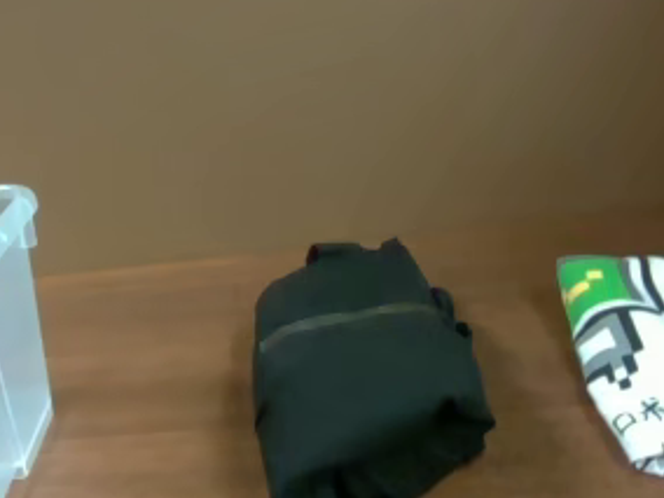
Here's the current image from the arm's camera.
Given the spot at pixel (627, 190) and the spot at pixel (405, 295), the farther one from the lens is the spot at pixel (627, 190).
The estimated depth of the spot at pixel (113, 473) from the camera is 385 mm.
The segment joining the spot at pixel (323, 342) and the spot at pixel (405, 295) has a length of 68 mm.
